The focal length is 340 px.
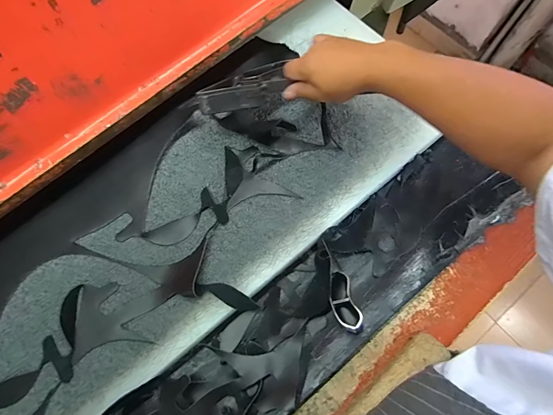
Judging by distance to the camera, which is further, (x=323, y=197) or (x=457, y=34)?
(x=457, y=34)

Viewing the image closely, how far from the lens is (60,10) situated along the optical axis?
0.359 meters

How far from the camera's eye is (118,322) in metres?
0.459

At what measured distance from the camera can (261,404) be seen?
42.6 cm

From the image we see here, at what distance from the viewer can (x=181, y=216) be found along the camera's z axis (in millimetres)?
506

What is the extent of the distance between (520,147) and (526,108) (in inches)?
1.49

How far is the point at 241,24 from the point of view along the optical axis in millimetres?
530

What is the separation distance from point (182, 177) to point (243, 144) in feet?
0.361

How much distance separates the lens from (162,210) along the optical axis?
510 mm

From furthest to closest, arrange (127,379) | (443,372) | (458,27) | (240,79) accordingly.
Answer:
(458,27)
(240,79)
(127,379)
(443,372)

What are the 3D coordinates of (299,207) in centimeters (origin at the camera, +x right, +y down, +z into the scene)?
(3.4, 0.0, 50.1)

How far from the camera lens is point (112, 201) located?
20.49 inches

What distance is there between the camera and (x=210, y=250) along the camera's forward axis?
1.591ft

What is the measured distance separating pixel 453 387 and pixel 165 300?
359 mm

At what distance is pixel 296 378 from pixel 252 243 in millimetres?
188

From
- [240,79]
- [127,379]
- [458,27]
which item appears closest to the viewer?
[127,379]

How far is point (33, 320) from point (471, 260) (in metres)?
0.622

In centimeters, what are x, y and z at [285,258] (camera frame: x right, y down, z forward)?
(1.3, 7.2, 47.8)

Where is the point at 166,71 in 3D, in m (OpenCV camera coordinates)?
(-0.164, -0.204, 0.503)

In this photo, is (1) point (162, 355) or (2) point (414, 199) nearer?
(1) point (162, 355)

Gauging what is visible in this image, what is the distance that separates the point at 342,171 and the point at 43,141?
0.424 m

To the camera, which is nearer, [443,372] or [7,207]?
[443,372]

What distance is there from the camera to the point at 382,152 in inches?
20.58
